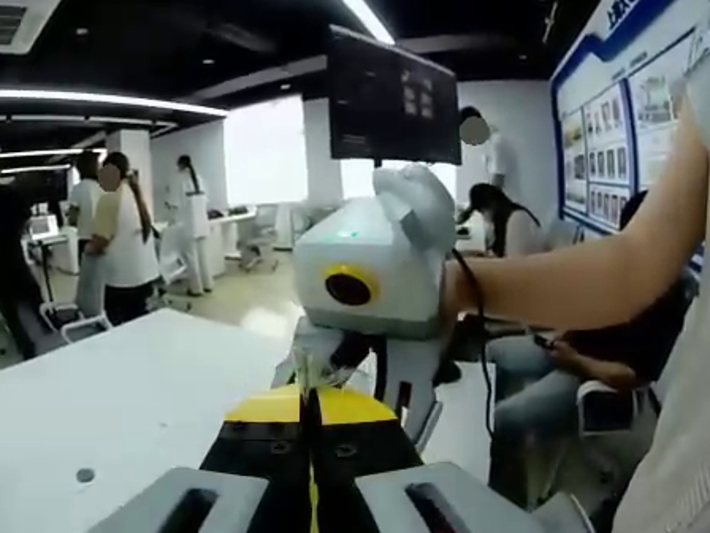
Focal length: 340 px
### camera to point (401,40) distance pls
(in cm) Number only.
312

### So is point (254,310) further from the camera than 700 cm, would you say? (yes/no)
No.

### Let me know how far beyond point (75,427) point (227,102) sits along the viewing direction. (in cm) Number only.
474

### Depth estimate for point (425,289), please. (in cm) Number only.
16

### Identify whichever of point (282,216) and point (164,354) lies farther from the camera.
point (282,216)

